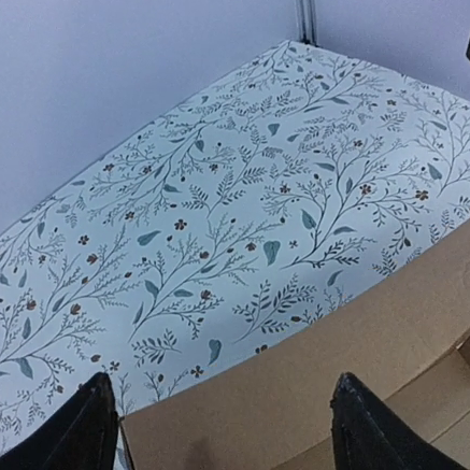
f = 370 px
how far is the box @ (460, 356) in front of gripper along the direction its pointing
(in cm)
13.7 cm
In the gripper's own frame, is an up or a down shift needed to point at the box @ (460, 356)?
down
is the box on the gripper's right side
yes
